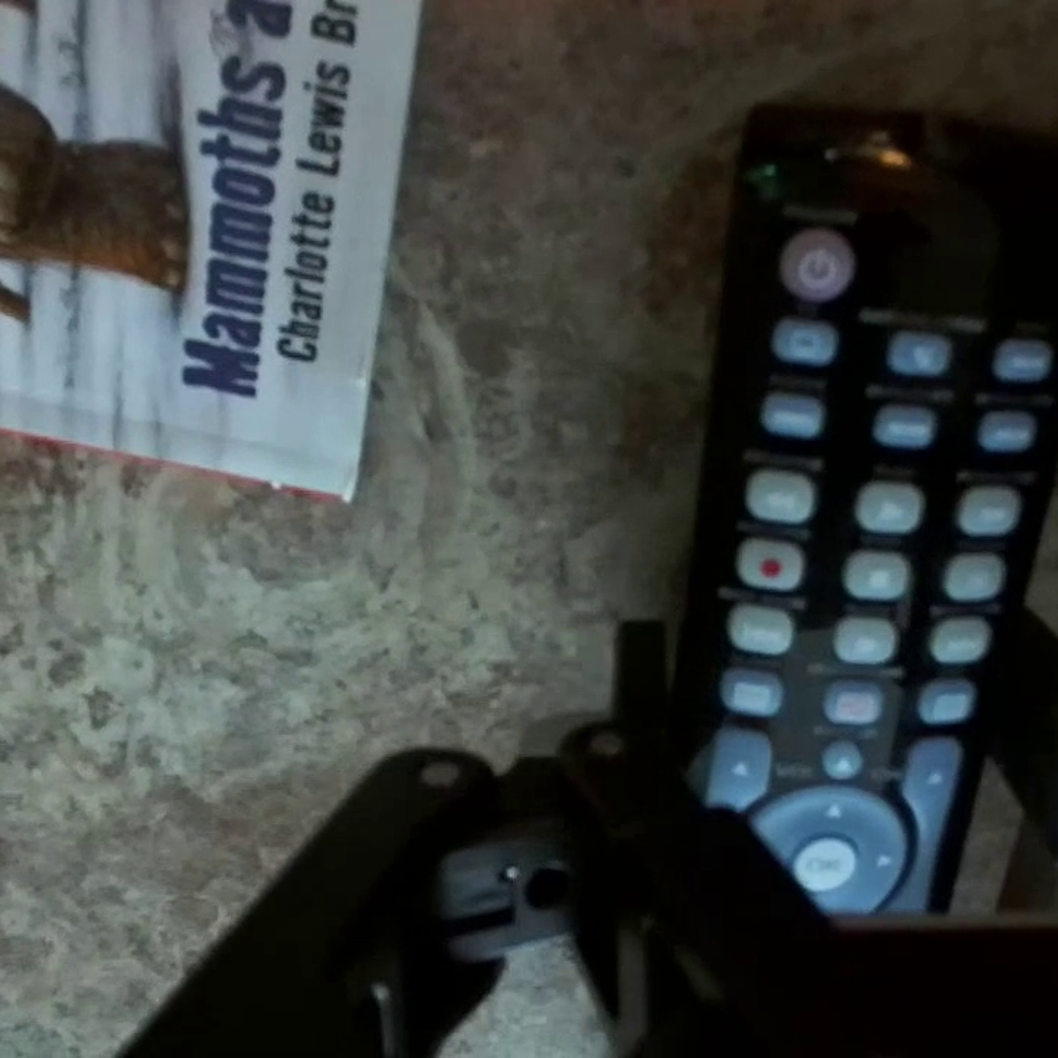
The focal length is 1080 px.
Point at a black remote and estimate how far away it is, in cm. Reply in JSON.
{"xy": [919, 237], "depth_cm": 13.1}
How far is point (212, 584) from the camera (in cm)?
17.1
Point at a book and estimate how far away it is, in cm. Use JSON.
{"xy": [207, 376], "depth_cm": 15.7}
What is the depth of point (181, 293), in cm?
15.2
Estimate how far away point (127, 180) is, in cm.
14.6
